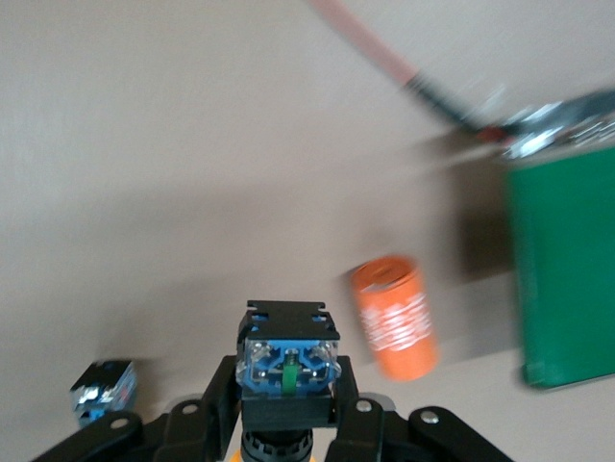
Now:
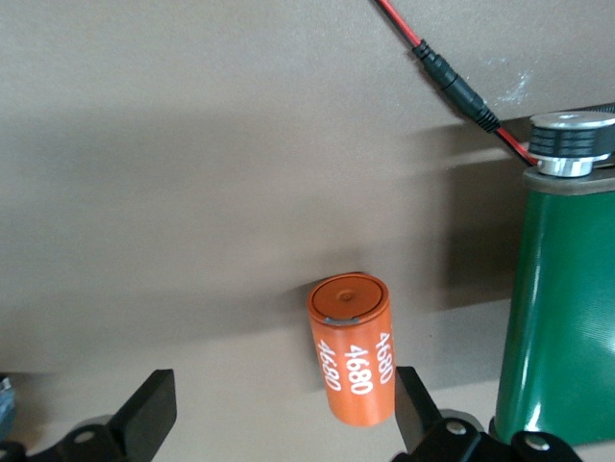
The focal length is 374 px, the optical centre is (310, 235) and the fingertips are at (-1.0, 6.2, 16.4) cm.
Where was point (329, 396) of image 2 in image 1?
[377, 357]
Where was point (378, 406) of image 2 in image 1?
[420, 360]
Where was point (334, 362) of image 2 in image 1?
[378, 323]
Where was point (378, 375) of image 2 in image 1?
[416, 332]
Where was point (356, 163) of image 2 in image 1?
[375, 172]
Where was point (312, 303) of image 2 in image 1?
[355, 280]
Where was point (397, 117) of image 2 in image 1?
[401, 135]
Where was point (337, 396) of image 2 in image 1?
[383, 354]
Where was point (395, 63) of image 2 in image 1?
[394, 96]
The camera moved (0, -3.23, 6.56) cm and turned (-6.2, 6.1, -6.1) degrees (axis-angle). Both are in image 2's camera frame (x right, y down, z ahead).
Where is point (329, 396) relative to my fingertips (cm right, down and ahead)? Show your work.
In image 1: (377, 357)
Lens distortion: small
Without the rotation = (377, 357) rotated by (6.2, -6.1, 6.1) degrees = (325, 317)
Disparity in y = 317 - 396 = -79 px
Pixels from centre = 317 - 235 = 82 px
Depth = (focal length * move down - pixels from centre * move ahead) / disparity = (374 * (-3.23) - 82 * 6.56) / (-79) = (-1208.02 - 537.92) / (-79) = -1745.94 / (-79) = 22.1 cm
Right of the camera = (x - centre x) * depth / focal length = (329 - 310) * 22.1 / 374 = 1.1 cm
Down from the camera = (y - centre y) * depth / focal length = (396 - 235) * 22.1 / 374 = 9.5 cm
From the fingertips = (right, down, depth) - fingertips = (1.1, 9.5, 22.1) - (-1.0, 6.2, 16.4) = (2.1, 3.3, 5.7) cm
Is that point where the fingertips would close? no
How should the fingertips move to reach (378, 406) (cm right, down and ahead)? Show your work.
In image 1: (420, 360)
Lens distortion: small
Without the rotation = (420, 360) rotated by (6.2, -6.1, 6.1) degrees = (364, 322)
Disparity in y = 322 - 406 = -84 px
Pixels from centre = 322 - 235 = 87 px
Depth = (focal length * move down - pixels from centre * move ahead) / disparity = (374 * (-3.23) - 87 * 6.56) / (-84) = (-1208.02 - 570.72) / (-84) = -1778.74 / (-84) = 21.2 cm
Right of the camera = (x - centre x) * depth / focal length = (378 - 310) * 21.2 / 374 = 3.9 cm
Down from the camera = (y - centre y) * depth / focal length = (406 - 235) * 21.2 / 374 = 9.7 cm
From the fingertips = (right, down, depth) - fingertips = (3.9, 9.7, 21.2) - (-1.0, 6.2, 16.4) = (4.9, 3.5, 4.8) cm
Is that point where the fingertips would close? no
